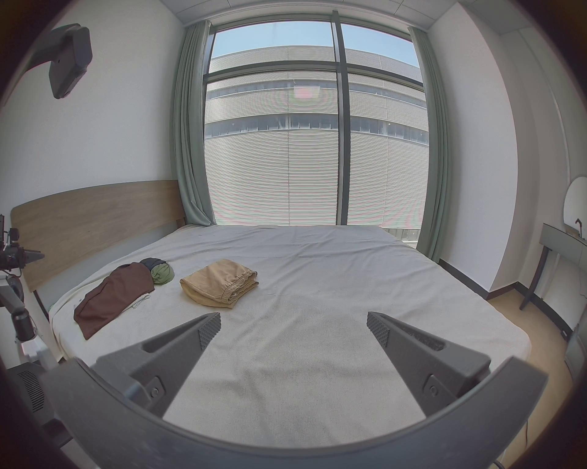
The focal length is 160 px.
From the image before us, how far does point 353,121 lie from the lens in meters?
1.239

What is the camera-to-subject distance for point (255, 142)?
4.499 feet

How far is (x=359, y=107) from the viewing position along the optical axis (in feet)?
3.936

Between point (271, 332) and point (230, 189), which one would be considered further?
point (230, 189)

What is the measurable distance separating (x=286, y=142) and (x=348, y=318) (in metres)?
1.501

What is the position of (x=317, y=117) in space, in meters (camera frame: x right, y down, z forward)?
(0.245, -1.148, 1.323)

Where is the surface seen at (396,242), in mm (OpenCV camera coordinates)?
(736, 56, 1005)

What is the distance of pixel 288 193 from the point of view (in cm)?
151.0

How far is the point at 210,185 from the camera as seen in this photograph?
1.442m

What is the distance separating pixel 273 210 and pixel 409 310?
1357mm

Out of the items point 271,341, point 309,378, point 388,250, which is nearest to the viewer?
point 309,378

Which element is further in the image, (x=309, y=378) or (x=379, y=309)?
(x=379, y=309)

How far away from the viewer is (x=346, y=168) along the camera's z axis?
1.331 m

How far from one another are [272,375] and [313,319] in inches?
7.55

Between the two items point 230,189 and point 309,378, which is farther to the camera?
point 230,189

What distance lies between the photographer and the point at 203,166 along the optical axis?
1.308 m

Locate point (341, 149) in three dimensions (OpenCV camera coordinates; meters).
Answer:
(0.452, -0.797, 1.332)

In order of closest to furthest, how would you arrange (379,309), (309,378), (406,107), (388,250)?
(309,378) → (379,309) → (388,250) → (406,107)

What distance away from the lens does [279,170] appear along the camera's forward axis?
145.1 centimetres

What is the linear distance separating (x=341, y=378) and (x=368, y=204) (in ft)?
4.844

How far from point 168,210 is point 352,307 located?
162.3 cm

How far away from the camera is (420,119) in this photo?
115.4 centimetres

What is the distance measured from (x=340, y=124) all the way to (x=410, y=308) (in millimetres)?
1542
